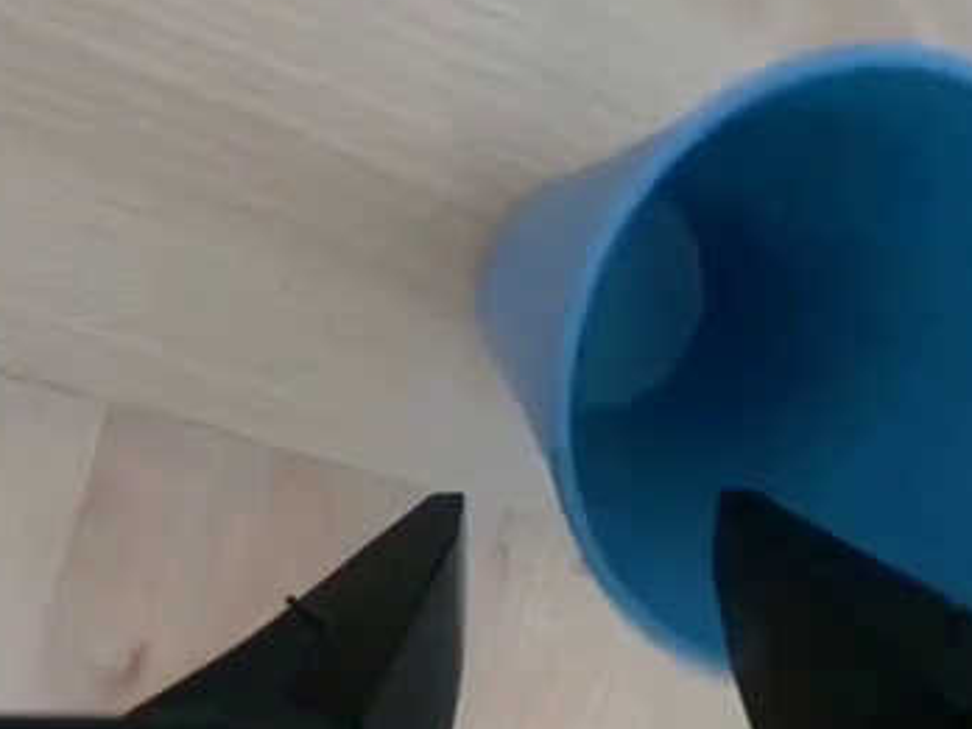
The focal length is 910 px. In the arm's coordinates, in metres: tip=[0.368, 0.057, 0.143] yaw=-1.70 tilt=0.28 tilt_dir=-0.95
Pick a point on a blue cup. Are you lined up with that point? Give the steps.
Blue cup: pixel (805, 303)
Going straight down, the gripper lands at: (590, 525)
Gap right in the picture ≈ 0.064 m
Gap up in the picture ≈ 0.020 m
Picture right, in the arm's axes = (cos(yaw), sin(yaw)) = (cos(-1.70), sin(-1.70)) = (-0.129, -0.992)
Picture up, in the arm's axes = (-sin(yaw), cos(yaw)) = (0.992, -0.129)
Move = gap right × picture right + gap up × picture up = 0.064 × (-0.129, -0.992) + 0.020 × (0.992, -0.129) = (0.012, -0.066) m
Goal = tip + move = (0.368, 0.057) + (0.012, -0.066) = (0.380, -0.009) m
Length of the move = √(0.012² + (-0.066)²) = 0.067 m
Lined up (within 0.02 m)? 0.067 ≥ 0.02, so no
